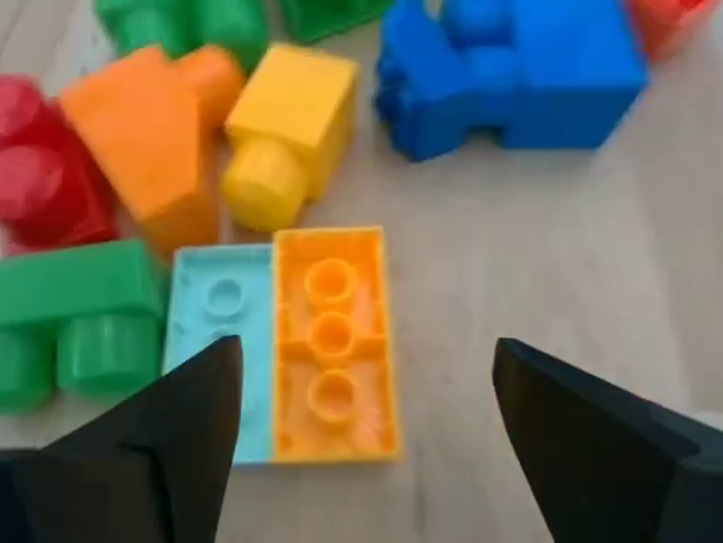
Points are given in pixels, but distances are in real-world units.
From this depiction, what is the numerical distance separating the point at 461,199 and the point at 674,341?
80 mm

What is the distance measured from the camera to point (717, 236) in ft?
0.572

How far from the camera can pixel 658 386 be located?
0.493ft

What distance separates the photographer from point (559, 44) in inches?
6.65

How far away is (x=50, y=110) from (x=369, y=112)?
0.114 meters

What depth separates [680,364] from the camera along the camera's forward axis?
153 mm

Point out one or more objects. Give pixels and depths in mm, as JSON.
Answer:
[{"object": "pale teal plate", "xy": [223, 297], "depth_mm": 145}, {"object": "orange brick", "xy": [332, 340], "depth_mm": 134}]

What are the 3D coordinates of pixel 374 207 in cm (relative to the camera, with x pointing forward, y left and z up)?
(17.6, -0.4, 2.3)

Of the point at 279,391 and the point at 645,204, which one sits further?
the point at 645,204

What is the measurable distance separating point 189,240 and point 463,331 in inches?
3.62

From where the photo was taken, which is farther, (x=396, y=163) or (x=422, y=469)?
(x=396, y=163)

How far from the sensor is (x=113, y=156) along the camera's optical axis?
0.145 m

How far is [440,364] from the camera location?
0.152 meters

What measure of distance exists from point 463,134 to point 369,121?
38 millimetres

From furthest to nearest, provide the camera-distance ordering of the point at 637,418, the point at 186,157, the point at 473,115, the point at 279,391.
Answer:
the point at 473,115, the point at 186,157, the point at 279,391, the point at 637,418

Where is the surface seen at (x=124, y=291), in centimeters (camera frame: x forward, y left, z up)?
(12.7, 6.4, -0.5)

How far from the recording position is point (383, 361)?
0.132 metres

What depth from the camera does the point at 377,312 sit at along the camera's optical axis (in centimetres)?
13.6
